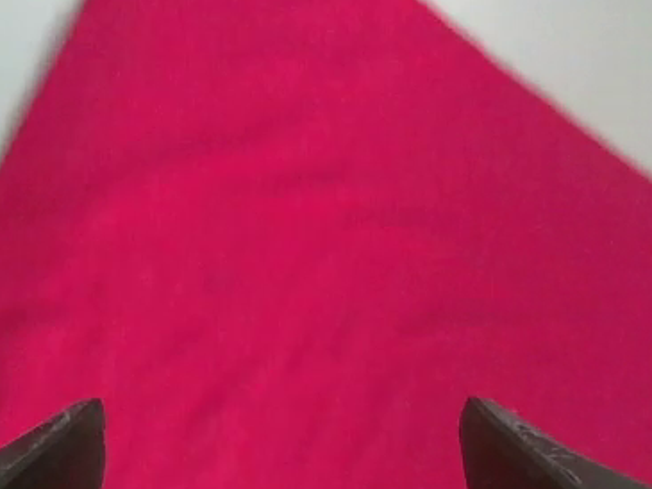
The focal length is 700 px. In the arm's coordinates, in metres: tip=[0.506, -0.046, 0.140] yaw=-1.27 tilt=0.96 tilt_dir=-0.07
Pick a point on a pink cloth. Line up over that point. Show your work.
Pink cloth: pixel (281, 227)
Spot straight below the gripper: (135, 377)
Error right in the picture ≈ 0.061 m
Error up in the picture ≈ 0.059 m
Picture right, in the arm's axes = (cos(yaw), sin(yaw)) = (cos(-1.27), sin(-1.27)) = (0.296, -0.955)
Picture up, in the arm's axes = (-sin(yaw), cos(yaw)) = (0.955, 0.296)
Move = error right * picture right + error up * picture up = 0.061 * (0.296, -0.955) + 0.059 * (0.955, 0.296) = (0.074, -0.041) m
New position = tip + move = (0.506, -0.046) + (0.074, -0.041) = (0.580, -0.087) m
Distance to move = sqrt(0.074^2 + (-0.041)^2) = 0.085 m
Lined up already (within 0.02 m)? 0.085 >= 0.02, so no
